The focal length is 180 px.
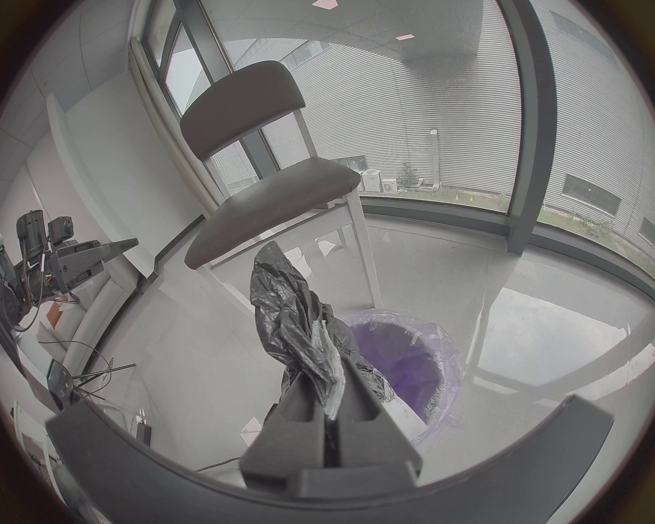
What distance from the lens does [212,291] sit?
0.971 m

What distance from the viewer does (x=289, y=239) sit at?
329mm
